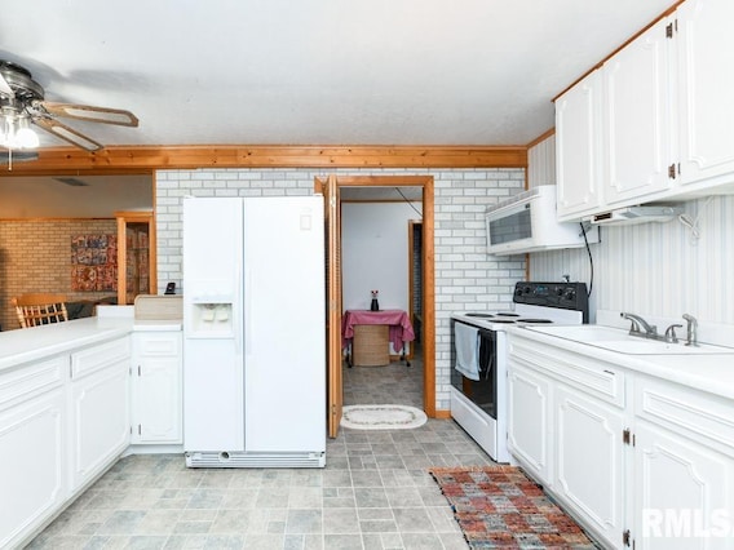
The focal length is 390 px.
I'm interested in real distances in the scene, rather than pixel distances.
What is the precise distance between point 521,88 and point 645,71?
71cm

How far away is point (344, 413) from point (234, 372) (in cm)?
142

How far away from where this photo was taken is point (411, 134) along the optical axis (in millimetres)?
3196

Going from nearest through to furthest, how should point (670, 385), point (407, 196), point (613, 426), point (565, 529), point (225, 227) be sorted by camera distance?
point (670, 385), point (613, 426), point (565, 529), point (225, 227), point (407, 196)

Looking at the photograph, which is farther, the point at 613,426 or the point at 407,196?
the point at 407,196

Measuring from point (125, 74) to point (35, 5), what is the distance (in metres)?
0.55

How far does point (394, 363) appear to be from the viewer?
5.71 metres

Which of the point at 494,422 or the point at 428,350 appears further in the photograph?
the point at 428,350

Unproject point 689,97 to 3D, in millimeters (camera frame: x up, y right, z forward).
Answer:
(715, 1295, 1628)

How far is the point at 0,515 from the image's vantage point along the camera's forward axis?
1.56 m

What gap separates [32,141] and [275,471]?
239cm

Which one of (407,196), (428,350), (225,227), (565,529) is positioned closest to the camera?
(565,529)

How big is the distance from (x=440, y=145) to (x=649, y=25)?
1.76 meters

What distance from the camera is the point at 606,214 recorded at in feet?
7.10

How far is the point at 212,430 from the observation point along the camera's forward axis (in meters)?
2.53

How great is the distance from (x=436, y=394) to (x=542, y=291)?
50.9 inches

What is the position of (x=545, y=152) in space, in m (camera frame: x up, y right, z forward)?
(0.99, 1.45, 3.24)

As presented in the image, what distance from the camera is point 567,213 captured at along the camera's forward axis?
8.21 ft

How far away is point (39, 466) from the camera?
1.79m

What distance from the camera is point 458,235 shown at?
11.8 ft

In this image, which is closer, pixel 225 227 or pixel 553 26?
pixel 553 26

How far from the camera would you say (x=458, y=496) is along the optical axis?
2.25m

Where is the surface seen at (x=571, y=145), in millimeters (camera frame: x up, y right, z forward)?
(781, 1229, 2404)
